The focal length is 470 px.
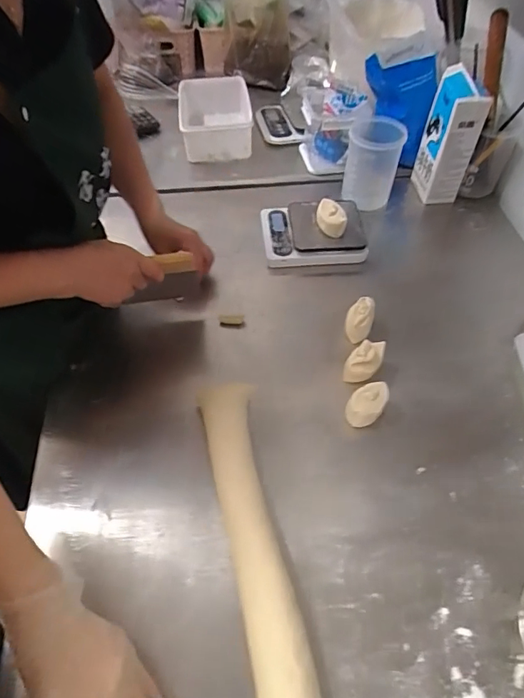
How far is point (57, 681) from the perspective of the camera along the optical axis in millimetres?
365

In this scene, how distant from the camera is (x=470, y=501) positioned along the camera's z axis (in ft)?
1.85

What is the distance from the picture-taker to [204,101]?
103.7 centimetres

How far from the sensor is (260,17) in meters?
1.07

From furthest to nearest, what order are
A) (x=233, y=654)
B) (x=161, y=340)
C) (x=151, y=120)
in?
(x=151, y=120) → (x=161, y=340) → (x=233, y=654)

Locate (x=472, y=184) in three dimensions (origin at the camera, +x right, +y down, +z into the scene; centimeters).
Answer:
(40.0, -31.3, 89.4)

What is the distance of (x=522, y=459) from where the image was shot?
596 mm

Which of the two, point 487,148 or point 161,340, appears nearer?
point 161,340

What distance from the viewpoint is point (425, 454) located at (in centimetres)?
60.0

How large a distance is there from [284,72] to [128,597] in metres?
1.11

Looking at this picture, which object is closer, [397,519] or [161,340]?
[397,519]

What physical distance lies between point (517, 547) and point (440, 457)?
0.12m

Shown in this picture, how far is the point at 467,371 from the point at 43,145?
0.60m

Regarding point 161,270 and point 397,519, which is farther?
point 161,270

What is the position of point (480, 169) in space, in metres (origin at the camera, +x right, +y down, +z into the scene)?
(0.412, -0.338, 0.885)

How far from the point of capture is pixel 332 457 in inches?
23.64

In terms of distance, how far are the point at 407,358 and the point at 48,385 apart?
19.83 inches

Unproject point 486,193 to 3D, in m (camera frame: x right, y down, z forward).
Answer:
(0.439, -0.305, 0.920)

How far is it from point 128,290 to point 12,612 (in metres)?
0.37

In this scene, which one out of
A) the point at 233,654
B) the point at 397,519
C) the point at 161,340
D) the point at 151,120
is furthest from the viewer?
the point at 151,120

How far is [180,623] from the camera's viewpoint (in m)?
0.50

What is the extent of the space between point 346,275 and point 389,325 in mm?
144

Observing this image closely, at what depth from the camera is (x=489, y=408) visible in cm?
64.5
